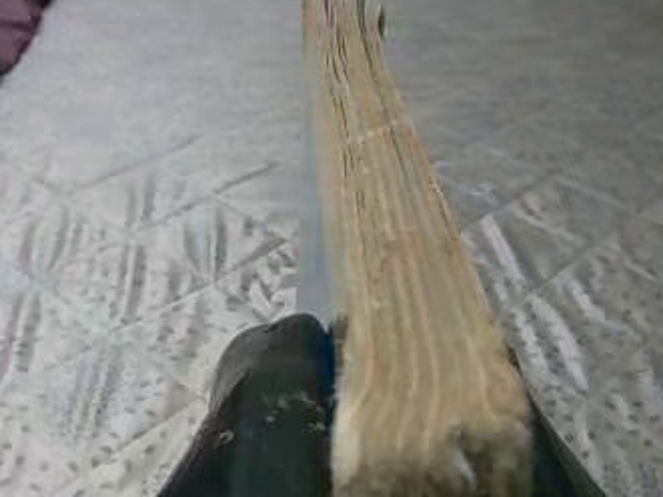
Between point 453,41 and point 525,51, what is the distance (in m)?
0.10

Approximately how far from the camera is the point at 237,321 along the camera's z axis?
635mm

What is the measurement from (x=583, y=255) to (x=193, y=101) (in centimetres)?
46.1

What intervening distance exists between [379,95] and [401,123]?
0.034ft

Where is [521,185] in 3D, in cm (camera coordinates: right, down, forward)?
(19.0, -6.2, 83.1)

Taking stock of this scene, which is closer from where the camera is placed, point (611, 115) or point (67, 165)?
point (67, 165)

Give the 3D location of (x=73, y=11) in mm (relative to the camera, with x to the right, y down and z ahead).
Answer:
(-352, -322, 1121)

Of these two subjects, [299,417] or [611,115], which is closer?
[299,417]

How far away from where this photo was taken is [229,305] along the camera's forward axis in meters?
0.65

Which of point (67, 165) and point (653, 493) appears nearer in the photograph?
point (653, 493)

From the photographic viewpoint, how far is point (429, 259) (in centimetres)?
7.9

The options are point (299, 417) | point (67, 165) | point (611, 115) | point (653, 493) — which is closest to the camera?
point (299, 417)

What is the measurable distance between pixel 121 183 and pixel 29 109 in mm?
188

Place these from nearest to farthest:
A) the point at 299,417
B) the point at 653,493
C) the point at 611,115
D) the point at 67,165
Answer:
the point at 299,417
the point at 653,493
the point at 67,165
the point at 611,115

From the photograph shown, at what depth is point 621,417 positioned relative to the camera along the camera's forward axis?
1.897 ft

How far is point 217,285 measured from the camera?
0.67 m

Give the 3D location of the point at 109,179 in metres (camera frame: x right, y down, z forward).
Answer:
(-0.215, -0.066, 0.787)

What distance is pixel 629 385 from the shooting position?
606mm

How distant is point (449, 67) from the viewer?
1055mm

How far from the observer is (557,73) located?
3.508 feet

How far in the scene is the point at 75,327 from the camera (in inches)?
24.25

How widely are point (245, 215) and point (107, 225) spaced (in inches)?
4.89

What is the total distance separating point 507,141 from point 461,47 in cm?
25.9
